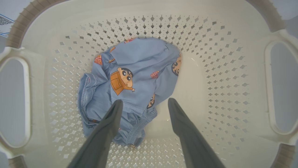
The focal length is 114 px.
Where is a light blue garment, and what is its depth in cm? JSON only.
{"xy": [139, 60], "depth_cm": 20.4}
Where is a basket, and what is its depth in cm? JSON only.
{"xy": [209, 46], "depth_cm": 18.9}
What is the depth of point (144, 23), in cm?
16.2
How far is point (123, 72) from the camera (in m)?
0.205
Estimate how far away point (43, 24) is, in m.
0.122
